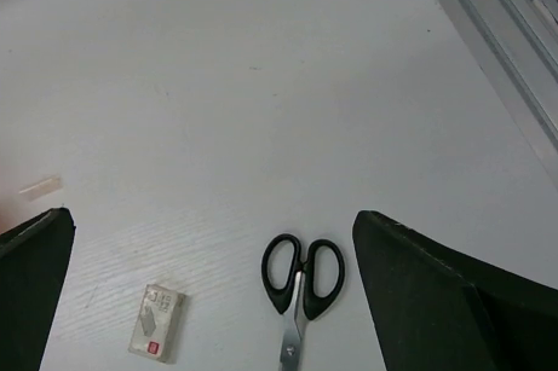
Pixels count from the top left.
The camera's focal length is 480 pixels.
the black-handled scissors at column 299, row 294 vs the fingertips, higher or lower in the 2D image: lower
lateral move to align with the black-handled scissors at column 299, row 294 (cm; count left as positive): -7
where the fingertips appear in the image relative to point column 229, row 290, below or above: above
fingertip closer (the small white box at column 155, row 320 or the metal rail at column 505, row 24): small white box
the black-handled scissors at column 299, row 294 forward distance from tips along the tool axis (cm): 8
